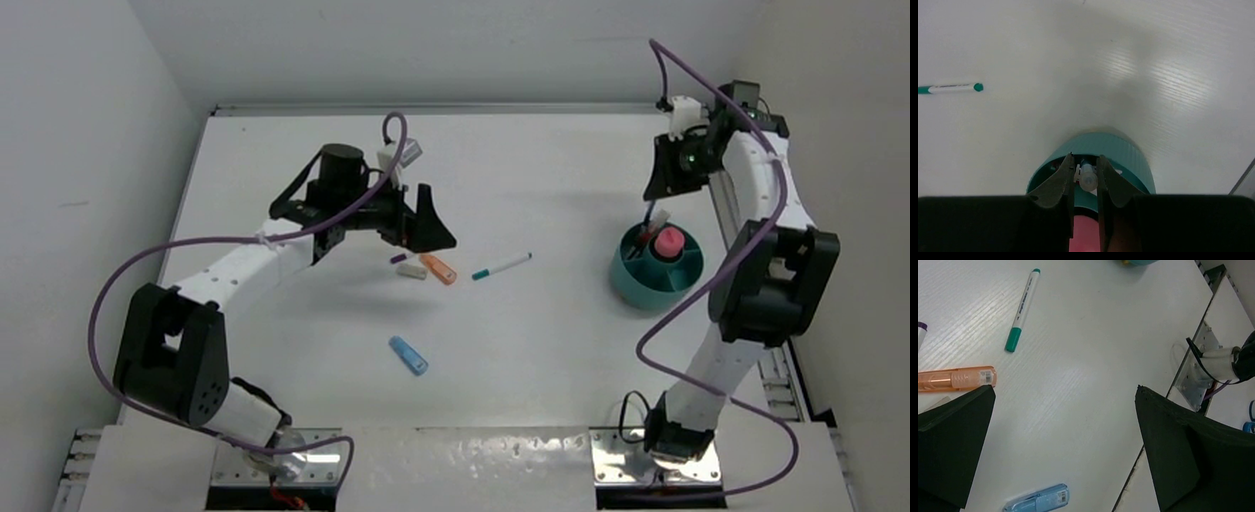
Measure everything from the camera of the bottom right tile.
1. The blue stick at x=1038, y=499 sideways from the fingers: how far (cm)? Roughly is fine.
Around 4 cm to the left.
2. How far across, left or right, is the orange stick at x=953, y=379 from the jaws (cm)? Roughly is fine.
Probably 12 cm to the left.
3. Determine the axial distance between the fingertips and the orange stick at x=953, y=379. In cm, please. Roughly is fine.
About 7 cm along the axis.
